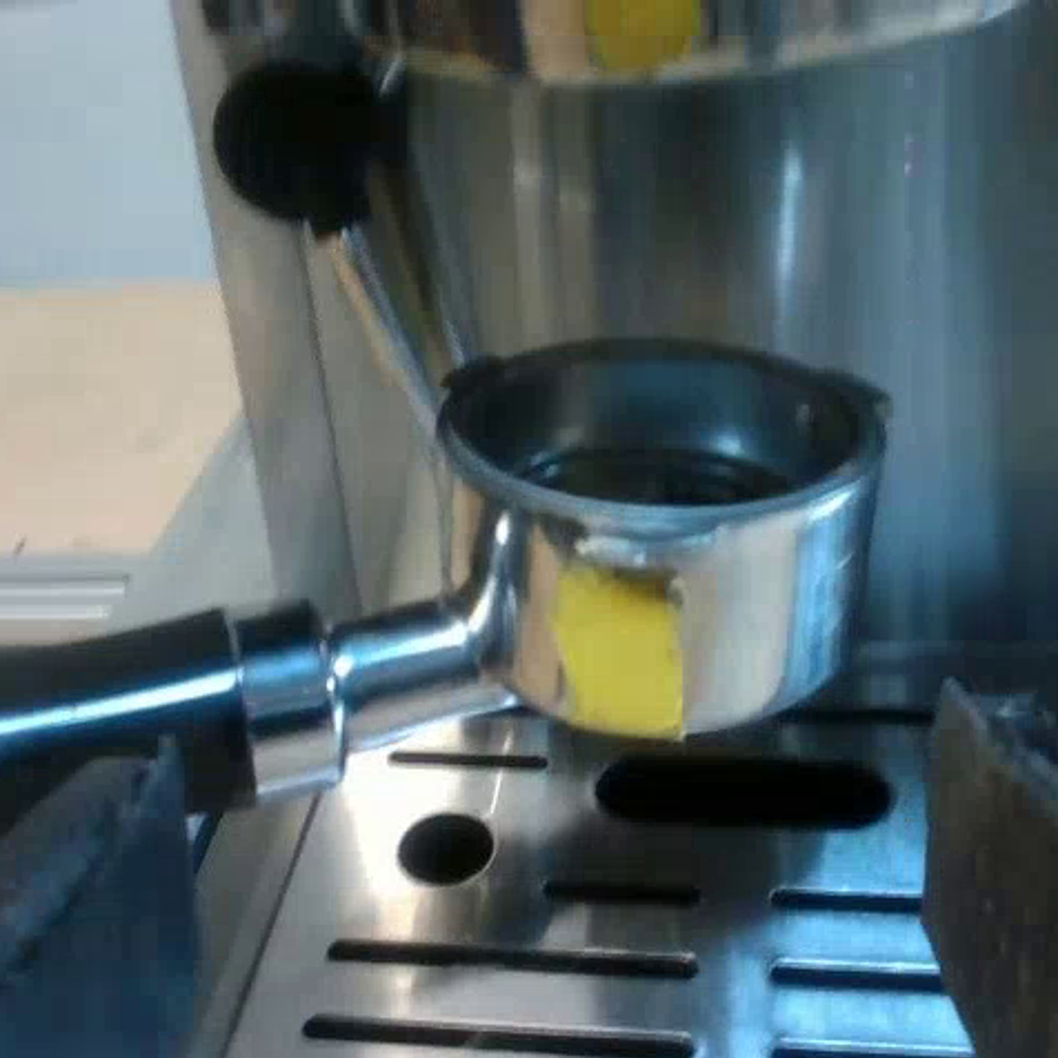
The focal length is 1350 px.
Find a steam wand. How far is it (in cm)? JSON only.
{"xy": [376, 314], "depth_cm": 25.5}
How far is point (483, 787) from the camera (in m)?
0.274
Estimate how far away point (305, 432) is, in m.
0.289
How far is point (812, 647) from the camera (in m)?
0.204
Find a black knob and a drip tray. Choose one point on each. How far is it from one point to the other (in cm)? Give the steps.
Black knob: at (292, 134), depth ~ 23.7 cm
Drip tray: at (692, 936), depth ~ 24.0 cm
Offset across the image ~ 15.7 cm
Depth offset = 24.0 - 23.7 = 0.3 cm
Total distance = sqrt(offset across the image**2 + depth offset**2) = sqrt(15.7**2 + 0.3**2) = 15.7 cm
